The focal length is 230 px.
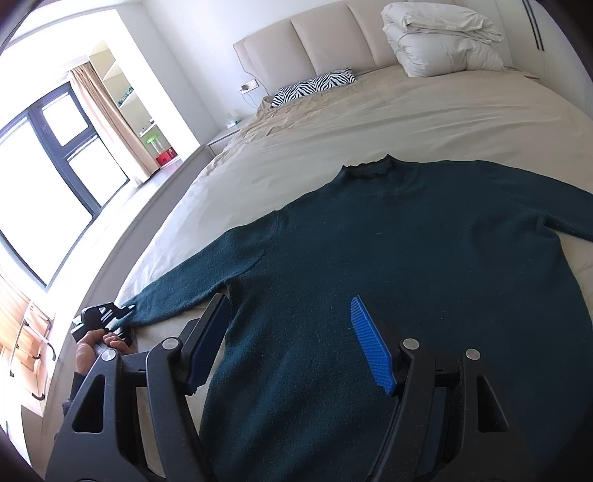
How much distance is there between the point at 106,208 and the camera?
194.4 centimetres

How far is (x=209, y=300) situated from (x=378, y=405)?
0.972 ft

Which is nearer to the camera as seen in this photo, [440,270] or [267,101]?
[440,270]

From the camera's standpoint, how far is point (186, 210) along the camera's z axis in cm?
69.1

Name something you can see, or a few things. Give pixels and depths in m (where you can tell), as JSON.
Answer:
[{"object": "padded headboard", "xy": [307, 40]}, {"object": "zebra pillow", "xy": [315, 86], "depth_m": 1.290}, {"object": "beige bed", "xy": [426, 118], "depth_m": 0.493}, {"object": "folded white duvet", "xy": [437, 37]}, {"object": "dark teal sweater", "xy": [389, 252], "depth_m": 0.274}, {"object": "window", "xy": [48, 167]}]

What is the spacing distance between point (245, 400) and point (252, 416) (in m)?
0.023

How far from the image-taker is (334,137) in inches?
24.00

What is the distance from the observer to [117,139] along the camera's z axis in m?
1.868

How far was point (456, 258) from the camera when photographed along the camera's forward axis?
0.732 ft

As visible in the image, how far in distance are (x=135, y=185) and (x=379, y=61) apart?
111.45 inches

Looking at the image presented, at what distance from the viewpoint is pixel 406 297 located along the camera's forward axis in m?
0.225

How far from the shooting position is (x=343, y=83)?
1.192m

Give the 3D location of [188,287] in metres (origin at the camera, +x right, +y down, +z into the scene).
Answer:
(-0.195, 0.088, 0.393)

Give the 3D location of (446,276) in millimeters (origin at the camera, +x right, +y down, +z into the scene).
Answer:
(174, 40, 217)

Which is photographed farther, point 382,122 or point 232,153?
point 232,153

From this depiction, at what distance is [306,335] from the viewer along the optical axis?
0.812 ft

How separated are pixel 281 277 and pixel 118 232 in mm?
1576

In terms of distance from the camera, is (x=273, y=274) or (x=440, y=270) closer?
(x=440, y=270)
